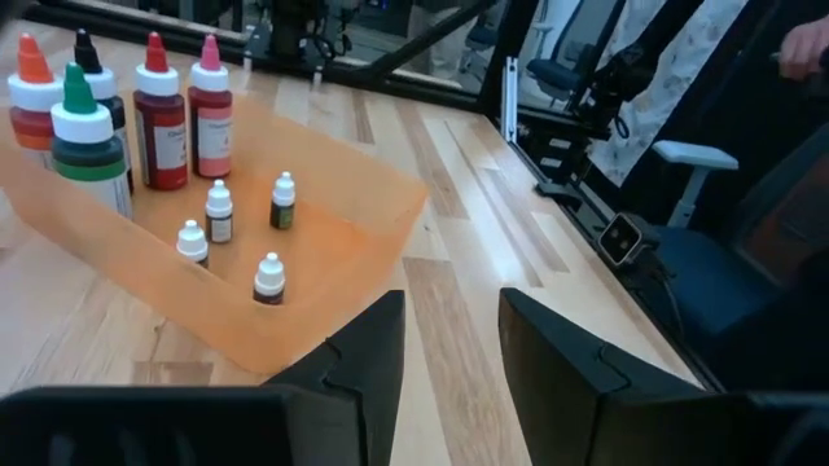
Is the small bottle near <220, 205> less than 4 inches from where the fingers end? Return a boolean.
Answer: false
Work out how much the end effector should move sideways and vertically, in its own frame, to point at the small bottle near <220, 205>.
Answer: left 6.2 inches, down 1.1 inches
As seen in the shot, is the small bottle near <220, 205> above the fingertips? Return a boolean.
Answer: true
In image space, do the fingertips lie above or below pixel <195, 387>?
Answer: above
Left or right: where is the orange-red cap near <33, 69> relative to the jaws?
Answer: left
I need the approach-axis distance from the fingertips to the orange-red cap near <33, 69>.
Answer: 6.8 inches
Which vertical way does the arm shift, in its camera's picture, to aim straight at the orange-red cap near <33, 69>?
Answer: up
